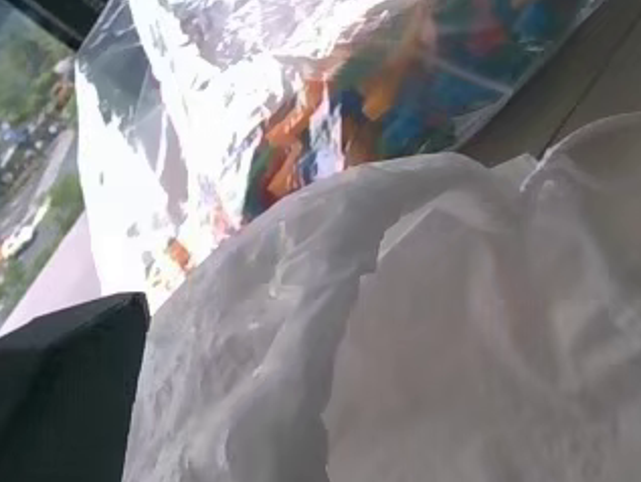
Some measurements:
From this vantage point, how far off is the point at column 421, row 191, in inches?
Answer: 5
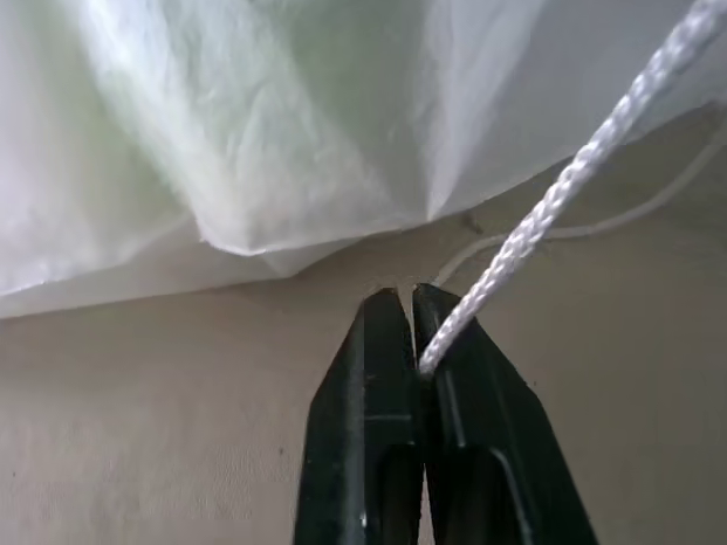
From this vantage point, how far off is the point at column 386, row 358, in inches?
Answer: 3
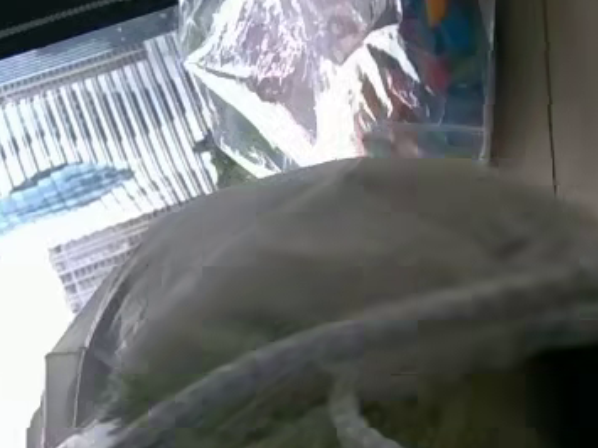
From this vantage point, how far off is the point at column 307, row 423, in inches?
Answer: 2
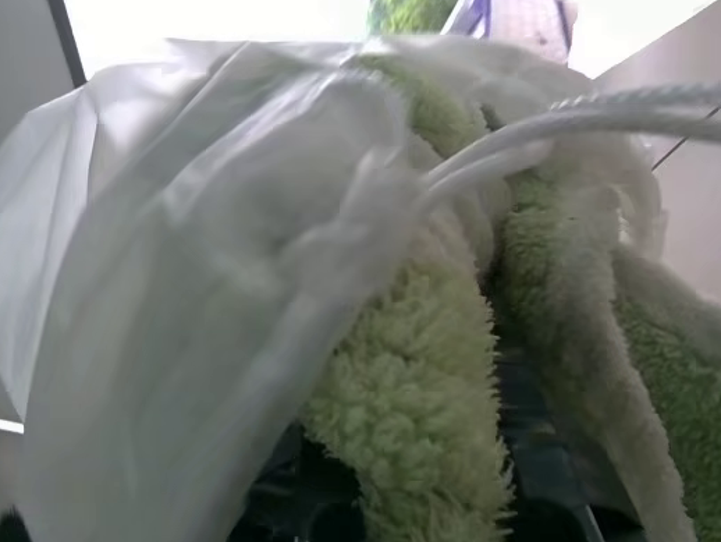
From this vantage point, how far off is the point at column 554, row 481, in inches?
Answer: 2
